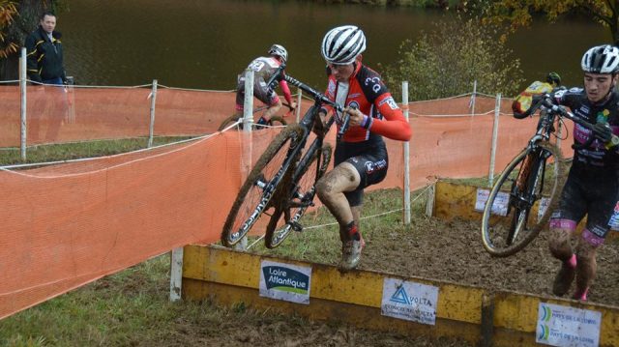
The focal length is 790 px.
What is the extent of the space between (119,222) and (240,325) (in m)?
1.18

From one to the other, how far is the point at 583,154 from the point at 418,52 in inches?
634

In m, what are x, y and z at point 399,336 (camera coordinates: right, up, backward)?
(0.67, -1.21, -5.84)

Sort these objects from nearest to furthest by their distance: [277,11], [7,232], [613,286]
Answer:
[7,232] < [613,286] < [277,11]

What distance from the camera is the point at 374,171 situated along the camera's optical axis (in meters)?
6.38

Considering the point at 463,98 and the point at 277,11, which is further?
the point at 277,11

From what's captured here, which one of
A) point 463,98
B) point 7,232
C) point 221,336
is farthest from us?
point 463,98

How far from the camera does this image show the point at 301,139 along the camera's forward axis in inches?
245

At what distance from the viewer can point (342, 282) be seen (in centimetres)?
601

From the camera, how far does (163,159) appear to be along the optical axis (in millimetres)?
6031

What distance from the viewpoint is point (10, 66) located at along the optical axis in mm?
17172

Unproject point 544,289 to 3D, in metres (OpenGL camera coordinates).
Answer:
(2.20, -1.09, -7.41)

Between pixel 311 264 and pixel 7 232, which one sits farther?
pixel 311 264

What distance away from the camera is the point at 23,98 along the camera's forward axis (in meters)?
12.1

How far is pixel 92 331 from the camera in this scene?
18.0 ft

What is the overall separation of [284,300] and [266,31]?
34413 mm

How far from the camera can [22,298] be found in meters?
5.01

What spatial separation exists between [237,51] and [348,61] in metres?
29.6

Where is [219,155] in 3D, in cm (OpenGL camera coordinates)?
(-77, 16, -676)

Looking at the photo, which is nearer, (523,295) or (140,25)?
(523,295)

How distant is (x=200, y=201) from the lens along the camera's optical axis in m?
6.58

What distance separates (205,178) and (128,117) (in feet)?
29.0

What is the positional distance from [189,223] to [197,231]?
0.18m
